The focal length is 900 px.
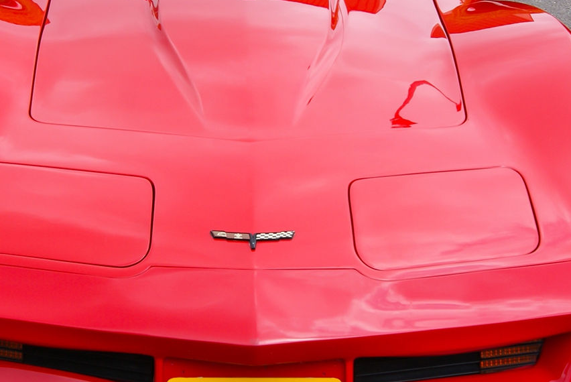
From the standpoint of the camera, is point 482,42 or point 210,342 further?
point 482,42

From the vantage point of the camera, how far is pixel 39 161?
74.6 inches

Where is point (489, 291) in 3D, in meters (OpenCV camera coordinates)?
(0.38, 0.19, 1.73)

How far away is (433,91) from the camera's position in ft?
7.14

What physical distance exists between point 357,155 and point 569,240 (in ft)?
1.51

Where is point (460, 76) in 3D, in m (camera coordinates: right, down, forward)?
(0.43, -0.29, 2.25)

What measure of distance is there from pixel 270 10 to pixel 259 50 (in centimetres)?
26

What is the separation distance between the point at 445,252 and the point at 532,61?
725 mm

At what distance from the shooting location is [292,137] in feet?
6.43

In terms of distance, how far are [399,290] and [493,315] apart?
0.18 metres

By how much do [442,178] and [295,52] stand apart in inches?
21.8

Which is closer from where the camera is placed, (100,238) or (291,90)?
(100,238)

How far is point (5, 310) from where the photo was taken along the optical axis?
1.66 metres

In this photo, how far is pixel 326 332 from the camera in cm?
164

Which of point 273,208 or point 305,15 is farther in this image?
point 305,15

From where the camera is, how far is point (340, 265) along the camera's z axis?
1.73 m

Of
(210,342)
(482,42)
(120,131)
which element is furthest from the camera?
(482,42)

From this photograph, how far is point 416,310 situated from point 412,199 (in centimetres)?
26

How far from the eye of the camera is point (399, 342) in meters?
1.67

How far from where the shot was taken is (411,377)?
5.80 ft

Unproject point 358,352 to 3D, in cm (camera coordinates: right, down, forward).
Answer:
(13, 29, 166)

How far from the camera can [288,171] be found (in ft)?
6.14

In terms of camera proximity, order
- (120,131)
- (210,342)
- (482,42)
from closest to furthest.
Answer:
(210,342), (120,131), (482,42)
